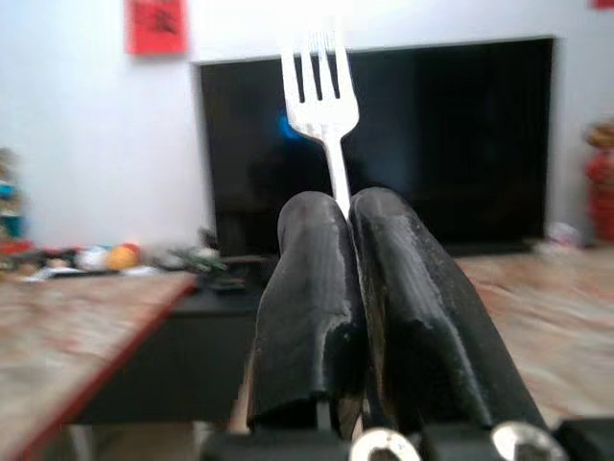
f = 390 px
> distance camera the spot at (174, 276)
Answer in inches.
33.3 inches
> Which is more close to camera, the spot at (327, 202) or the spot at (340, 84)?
the spot at (327, 202)
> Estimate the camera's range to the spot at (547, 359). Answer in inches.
17.4 inches
